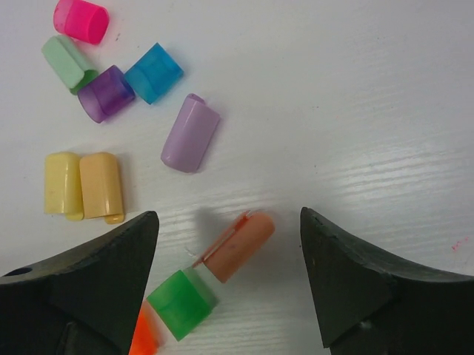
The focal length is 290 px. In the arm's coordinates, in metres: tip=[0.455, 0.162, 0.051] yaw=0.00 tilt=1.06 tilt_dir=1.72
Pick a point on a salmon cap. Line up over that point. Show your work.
Salmon cap: pixel (238, 248)
Going straight down, the gripper lands at: (238, 218)
Offset right in the picture: about 0.002 m
Offset up in the picture: about -0.016 m
Picture right, in the arm's axes = (cos(yaw), sin(yaw)) = (cos(0.00), sin(0.00)) = (1.000, 0.000)
Picture up, in the arm's axes = (-sin(yaw), cos(yaw)) = (0.000, 1.000)
Move = offset right * picture right + offset up * picture up = 0.002 * (1.000, 0.000) + (-0.016) * (0.000, 1.000) = (0.002, -0.016) m
New position = tip + move = (0.455, 0.162) + (0.002, -0.016) = (0.457, 0.146) m
Distance to move = sqrt(0.002^2 + (-0.016)^2) = 0.016 m
Lined up before moving (within 0.02 m)? 0.016 < 0.02, so yes
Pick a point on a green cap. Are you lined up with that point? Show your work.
Green cap: pixel (181, 303)
Going straight down, the gripper lands at: (238, 218)
Offset right in the picture: about -0.031 m
Offset up in the picture: about -0.047 m
Picture right, in the arm's axes = (cos(yaw), sin(yaw)) = (cos(0.00), sin(0.00)) = (1.000, 0.000)
Picture up, in the arm's axes = (-sin(yaw), cos(yaw)) = (0.000, 1.000)
Move = offset right * picture right + offset up * picture up = -0.031 * (1.000, 0.000) + (-0.047) * (0.000, 1.000) = (-0.031, -0.047) m
New position = tip + move = (0.455, 0.162) + (-0.031, -0.047) = (0.424, 0.115) m
Distance to move = sqrt((-0.031)^2 + (-0.047)^2) = 0.056 m
Lined up (within 0.02 m)? 0.056 >= 0.02, so no
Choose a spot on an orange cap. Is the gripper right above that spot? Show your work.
Orange cap: pixel (144, 333)
Going straight down, the gripper lands at: (238, 218)
Offset right in the picture: about -0.058 m
Offset up in the picture: about -0.067 m
Picture right, in the arm's axes = (cos(yaw), sin(yaw)) = (cos(0.00), sin(0.00)) = (1.000, 0.000)
Picture up, in the arm's axes = (-sin(yaw), cos(yaw)) = (0.000, 1.000)
Move = offset right * picture right + offset up * picture up = -0.058 * (1.000, 0.000) + (-0.067) * (0.000, 1.000) = (-0.058, -0.067) m
New position = tip + move = (0.455, 0.162) + (-0.058, -0.067) = (0.397, 0.095) m
Distance to move = sqrt((-0.058)^2 + (-0.067)^2) = 0.089 m
Lined up (within 0.02 m)? 0.089 >= 0.02, so no
